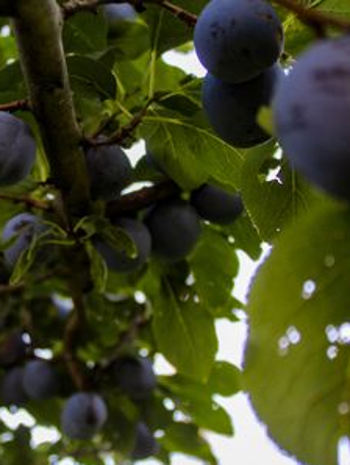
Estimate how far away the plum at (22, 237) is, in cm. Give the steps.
Edge pixels: (39, 219), (4, 263)
Physical size ≈ 2.8 cm
Size in pixels = √((39 - 4)² + (263 - 219)²) = 56 px
Focal length ≈ 1330 px
Depth = focal length × physical size / size in pixels = 1330 × 2.8 / 56 = 66.5 cm
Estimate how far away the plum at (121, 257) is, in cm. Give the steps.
Edge pixels: (95, 245), (151, 245)
Physical size ≈ 2.8 cm
Size in pixels = 151 - 95 = 56 px
Depth = focal length × physical size / size in pixels = 1330 × 2.8 / 56 = 66.5 cm
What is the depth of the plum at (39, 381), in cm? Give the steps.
Edge pixels: (39, 358), (39, 400)
Physical size ≈ 2.7 cm
Size in pixels = 400 - 358 = 42 px
Depth = focal length × physical size / size in pixels = 1330 × 2.7 / 42 = 85.5 cm
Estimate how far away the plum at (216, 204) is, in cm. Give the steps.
Edge pixels: (190, 195), (241, 215)
Physical size ≈ 2.8 cm
Size in pixels = √((241 - 190)² + (215 - 195)²) = 55 px
Depth = focal length × physical size / size in pixels = 1330 × 2.8 / 55 = 67.7 cm
